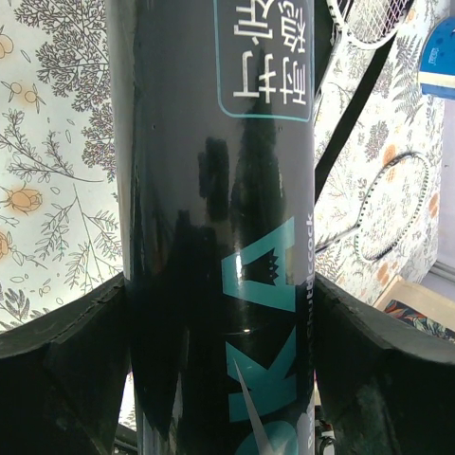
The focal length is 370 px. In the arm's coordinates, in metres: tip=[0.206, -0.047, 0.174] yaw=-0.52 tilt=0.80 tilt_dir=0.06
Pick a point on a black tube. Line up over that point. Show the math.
Black tube: at (215, 152)
Where the gripper would land: (70, 177)
Offset right in the picture ≈ -0.021 m, after correcting for the viewing angle (in raw pixels, the point is right of the landing spot)
Offset up in the picture ≈ 0.059 m
Picture right, in the arm's axes = (cos(yaw), sin(yaw)) = (cos(-0.52), sin(-0.52)) = (0.868, -0.497)
Picture up, in the arm's axes = (-sin(yaw), cos(yaw)) = (0.497, 0.868)
Move = offset right × picture right + offset up × picture up = -0.021 × (0.868, -0.497) + 0.059 × (0.497, 0.868) = (0.011, 0.062) m
Target = tip + move = (0.206, -0.047) + (0.011, 0.062) = (0.217, 0.015) m
Length of the move = √(0.011² + 0.062²) = 0.063 m
Lined up already (within 0.02 m)? 0.063 ≥ 0.02, so no
